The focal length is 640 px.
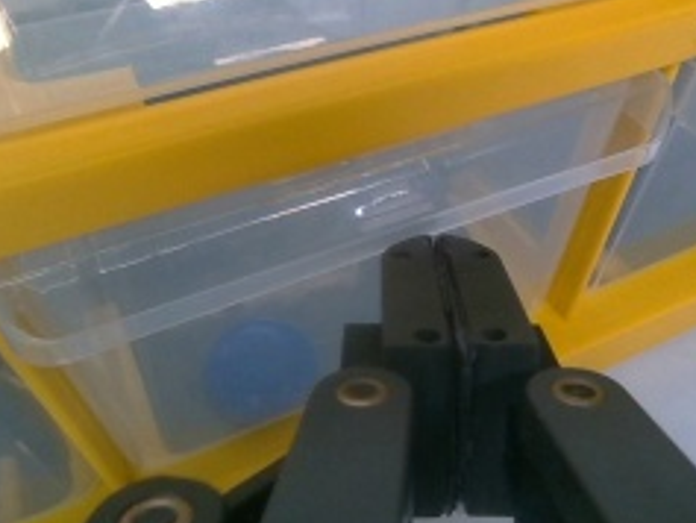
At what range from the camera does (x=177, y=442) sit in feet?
0.422

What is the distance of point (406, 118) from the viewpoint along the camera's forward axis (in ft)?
0.307

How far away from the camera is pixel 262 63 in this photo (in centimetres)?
8.7

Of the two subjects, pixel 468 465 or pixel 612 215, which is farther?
pixel 612 215

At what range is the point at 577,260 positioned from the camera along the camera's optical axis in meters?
0.161

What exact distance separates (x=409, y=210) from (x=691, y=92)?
0.211ft

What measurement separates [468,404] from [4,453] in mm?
96

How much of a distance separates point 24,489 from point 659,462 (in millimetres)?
126

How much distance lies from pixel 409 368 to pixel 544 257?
92 mm

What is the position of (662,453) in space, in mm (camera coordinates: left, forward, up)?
(-31, 63, -19)

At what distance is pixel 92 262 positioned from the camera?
0.074 metres

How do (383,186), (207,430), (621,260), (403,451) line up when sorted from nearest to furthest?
(403,451) < (383,186) < (207,430) < (621,260)

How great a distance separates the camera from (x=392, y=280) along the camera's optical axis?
9.3 centimetres

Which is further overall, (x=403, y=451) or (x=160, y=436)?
(x=160, y=436)

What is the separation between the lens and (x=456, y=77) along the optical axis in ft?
0.303

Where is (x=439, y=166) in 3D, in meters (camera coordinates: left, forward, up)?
(-0.013, 0.090, 0.014)

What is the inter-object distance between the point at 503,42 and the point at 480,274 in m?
0.036

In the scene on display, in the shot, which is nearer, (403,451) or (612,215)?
(403,451)

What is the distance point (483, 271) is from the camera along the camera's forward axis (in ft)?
0.314

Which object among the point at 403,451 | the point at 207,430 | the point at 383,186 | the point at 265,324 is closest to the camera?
the point at 403,451

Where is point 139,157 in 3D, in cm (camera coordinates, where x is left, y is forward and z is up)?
(2.6, 8.0, 1.3)

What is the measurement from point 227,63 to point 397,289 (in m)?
0.039

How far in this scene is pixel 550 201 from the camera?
0.136m
